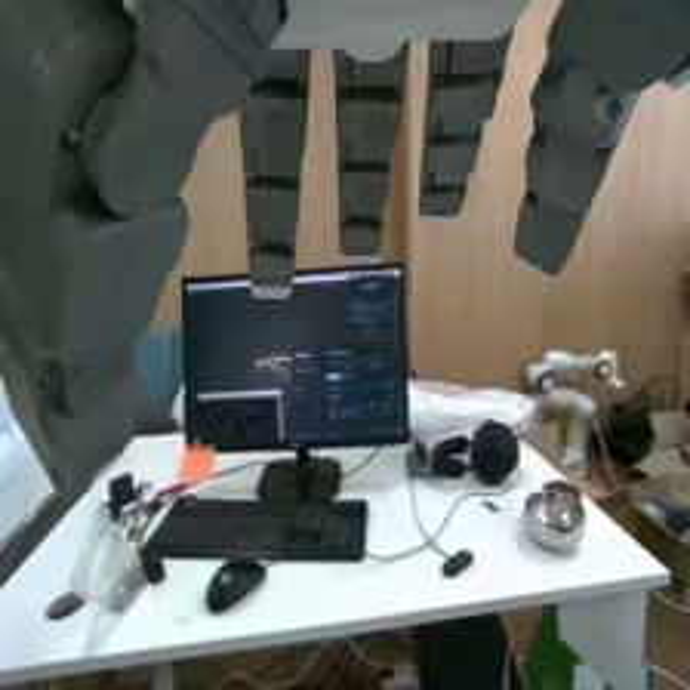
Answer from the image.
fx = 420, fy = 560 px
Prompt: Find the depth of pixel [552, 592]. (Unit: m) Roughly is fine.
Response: 0.7 meters

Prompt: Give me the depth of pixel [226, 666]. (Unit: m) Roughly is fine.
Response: 1.6 meters

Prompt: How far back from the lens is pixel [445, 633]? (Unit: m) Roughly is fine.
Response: 1.0 meters

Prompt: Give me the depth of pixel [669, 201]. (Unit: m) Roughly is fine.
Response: 2.8 meters

